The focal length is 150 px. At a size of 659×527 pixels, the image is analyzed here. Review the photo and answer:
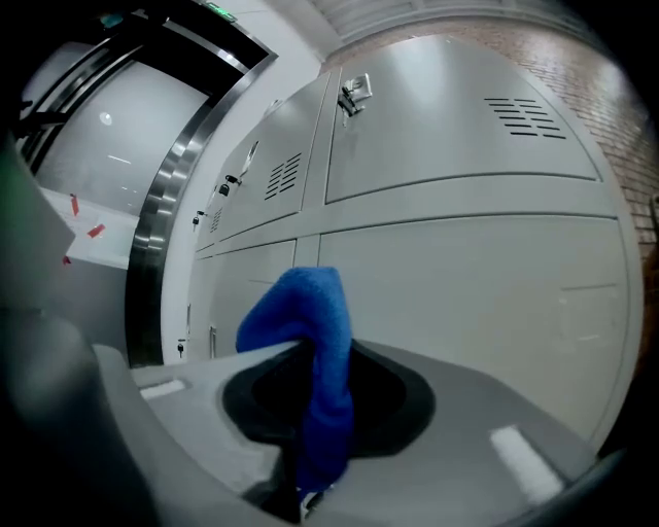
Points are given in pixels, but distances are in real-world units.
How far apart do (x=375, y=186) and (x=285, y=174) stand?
0.475 ft

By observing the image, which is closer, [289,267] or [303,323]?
[303,323]

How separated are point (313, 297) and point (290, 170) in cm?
18.7

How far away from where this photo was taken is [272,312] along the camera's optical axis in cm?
9.9

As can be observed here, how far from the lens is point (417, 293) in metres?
0.089

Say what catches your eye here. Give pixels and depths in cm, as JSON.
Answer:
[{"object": "cloth", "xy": [314, 372], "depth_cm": 9.0}, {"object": "door", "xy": [474, 289], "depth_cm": 7.1}]

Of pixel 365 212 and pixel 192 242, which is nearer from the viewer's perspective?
pixel 365 212

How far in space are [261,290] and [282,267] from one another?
4.6 centimetres

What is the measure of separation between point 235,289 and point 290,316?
0.169 m

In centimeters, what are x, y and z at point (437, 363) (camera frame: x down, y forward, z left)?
(7.0, 8.3, -7.3)

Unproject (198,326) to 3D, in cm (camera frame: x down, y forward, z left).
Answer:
(17.5, 32.5, 35.7)

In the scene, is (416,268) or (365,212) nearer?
(416,268)

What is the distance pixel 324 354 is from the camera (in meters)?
0.087

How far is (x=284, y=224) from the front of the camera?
17.5 centimetres

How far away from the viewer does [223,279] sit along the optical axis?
25.1 cm

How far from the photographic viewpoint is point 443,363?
0.080 metres

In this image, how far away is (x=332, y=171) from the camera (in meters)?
0.151

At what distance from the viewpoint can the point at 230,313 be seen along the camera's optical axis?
21.7 centimetres
